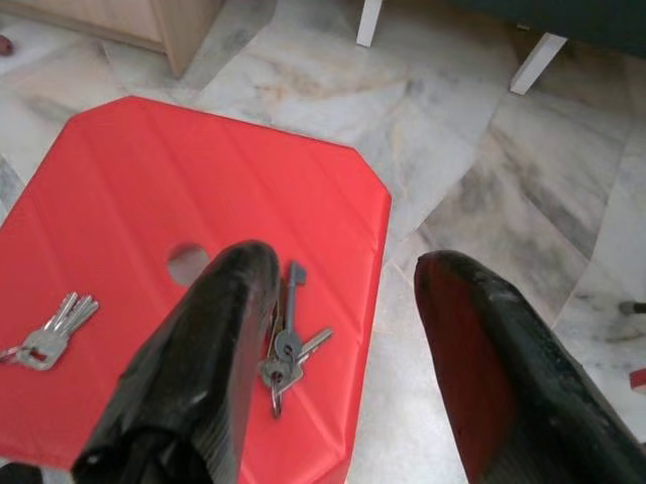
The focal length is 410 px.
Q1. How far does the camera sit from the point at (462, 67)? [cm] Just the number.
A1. 99.0

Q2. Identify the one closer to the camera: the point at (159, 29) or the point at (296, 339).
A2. point at (296, 339)

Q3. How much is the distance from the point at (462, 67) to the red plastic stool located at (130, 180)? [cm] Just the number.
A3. 93.5

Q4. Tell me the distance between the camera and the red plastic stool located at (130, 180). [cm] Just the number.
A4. 29.2

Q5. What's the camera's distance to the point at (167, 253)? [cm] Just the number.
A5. 27.2

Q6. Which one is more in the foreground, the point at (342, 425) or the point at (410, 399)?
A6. point at (342, 425)

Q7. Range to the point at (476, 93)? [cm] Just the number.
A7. 96.1

